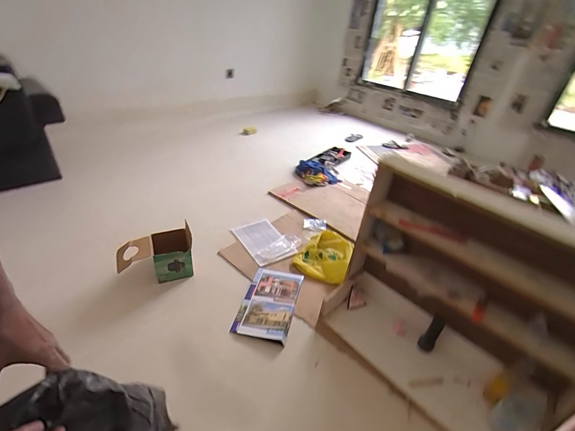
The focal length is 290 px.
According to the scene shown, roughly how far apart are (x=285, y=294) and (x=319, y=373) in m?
0.31

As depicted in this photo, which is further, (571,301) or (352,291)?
(352,291)

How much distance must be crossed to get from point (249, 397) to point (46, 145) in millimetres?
1702

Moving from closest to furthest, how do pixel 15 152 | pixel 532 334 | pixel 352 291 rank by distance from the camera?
1. pixel 532 334
2. pixel 352 291
3. pixel 15 152

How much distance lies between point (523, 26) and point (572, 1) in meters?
0.24

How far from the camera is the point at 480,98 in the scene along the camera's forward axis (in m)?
2.35

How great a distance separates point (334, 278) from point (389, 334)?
295mm

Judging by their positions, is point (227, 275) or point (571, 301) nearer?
point (571, 301)

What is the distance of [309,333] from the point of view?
1047mm

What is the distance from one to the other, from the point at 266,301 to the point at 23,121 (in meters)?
1.58

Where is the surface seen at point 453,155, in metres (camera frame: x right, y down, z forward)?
(1.369, -0.499, 2.421)

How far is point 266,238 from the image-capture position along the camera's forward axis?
145.8cm

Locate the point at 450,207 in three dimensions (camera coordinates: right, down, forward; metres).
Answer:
(0.449, -0.023, 0.809)

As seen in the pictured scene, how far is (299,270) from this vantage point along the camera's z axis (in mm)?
1292

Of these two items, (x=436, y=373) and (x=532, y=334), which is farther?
(x=436, y=373)

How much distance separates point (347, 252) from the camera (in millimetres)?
1378

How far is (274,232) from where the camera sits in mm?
1499

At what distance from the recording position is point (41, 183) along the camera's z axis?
1.69 m

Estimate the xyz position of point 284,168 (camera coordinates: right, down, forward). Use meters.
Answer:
(-0.020, -0.344, 2.124)

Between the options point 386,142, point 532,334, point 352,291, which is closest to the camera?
point 532,334

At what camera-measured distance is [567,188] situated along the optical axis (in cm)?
209.5

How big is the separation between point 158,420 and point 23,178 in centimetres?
181.9

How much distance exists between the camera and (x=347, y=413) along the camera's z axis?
873 mm
